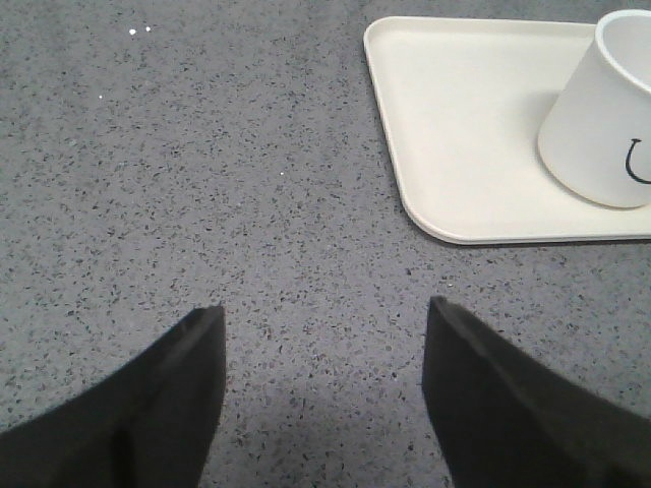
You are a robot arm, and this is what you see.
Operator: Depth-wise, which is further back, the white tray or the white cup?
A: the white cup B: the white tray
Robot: B
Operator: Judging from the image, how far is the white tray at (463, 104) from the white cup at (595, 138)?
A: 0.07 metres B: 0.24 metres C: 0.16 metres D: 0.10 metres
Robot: D
